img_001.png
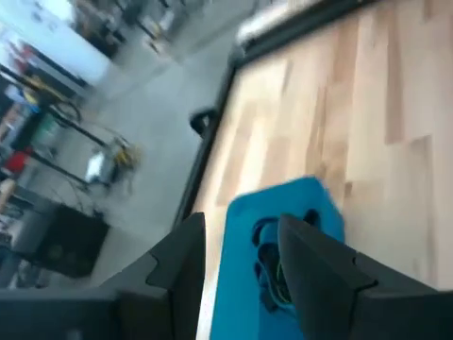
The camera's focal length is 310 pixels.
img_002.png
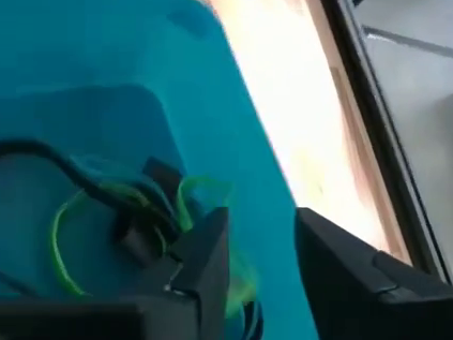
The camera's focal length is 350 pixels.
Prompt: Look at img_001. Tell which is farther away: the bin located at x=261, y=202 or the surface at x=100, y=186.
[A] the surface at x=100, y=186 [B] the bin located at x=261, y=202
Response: [A] the surface at x=100, y=186

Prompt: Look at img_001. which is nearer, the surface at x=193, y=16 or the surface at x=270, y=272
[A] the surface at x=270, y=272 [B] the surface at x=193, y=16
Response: [A] the surface at x=270, y=272

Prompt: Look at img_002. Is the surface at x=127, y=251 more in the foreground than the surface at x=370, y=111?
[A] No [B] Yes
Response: [B] Yes

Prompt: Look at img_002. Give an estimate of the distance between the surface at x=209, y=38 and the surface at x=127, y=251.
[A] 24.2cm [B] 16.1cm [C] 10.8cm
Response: [C] 10.8cm

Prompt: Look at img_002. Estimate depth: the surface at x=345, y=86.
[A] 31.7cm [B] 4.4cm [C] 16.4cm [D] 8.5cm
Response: [A] 31.7cm

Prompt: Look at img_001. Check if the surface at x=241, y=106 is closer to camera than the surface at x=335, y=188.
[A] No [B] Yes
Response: [A] No

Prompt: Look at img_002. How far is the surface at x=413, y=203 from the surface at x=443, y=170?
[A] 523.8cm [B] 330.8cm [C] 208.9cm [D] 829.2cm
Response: [C] 208.9cm

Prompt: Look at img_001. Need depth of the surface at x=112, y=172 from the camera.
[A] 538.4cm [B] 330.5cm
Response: [B] 330.5cm

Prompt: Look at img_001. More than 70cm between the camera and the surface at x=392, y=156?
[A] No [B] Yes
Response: [A] No

